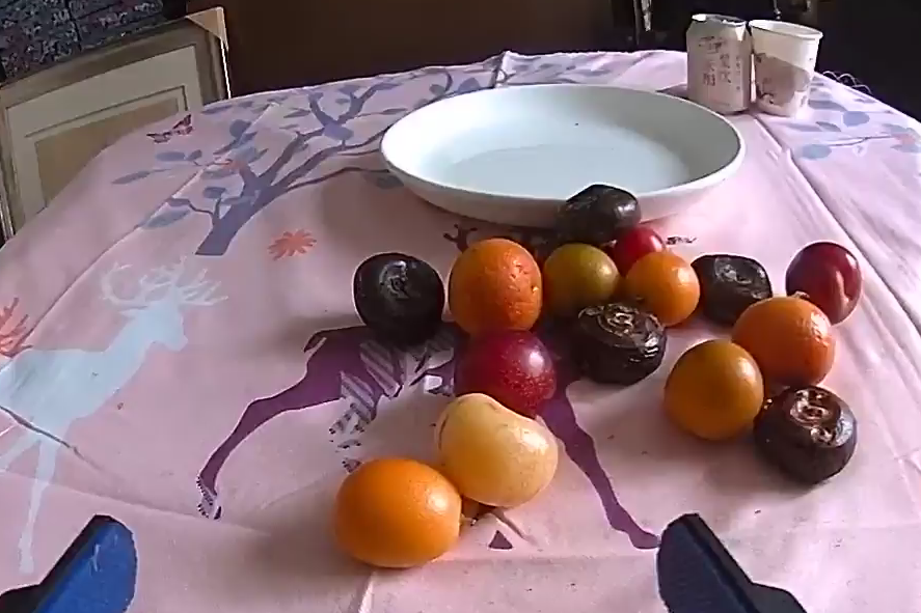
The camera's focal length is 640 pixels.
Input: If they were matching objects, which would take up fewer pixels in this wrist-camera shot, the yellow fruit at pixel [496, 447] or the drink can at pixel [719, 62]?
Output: The drink can.
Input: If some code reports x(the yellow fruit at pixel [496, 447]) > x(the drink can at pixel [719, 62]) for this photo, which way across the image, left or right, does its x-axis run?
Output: Left.
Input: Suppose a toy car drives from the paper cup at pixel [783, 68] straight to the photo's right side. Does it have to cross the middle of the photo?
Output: No.
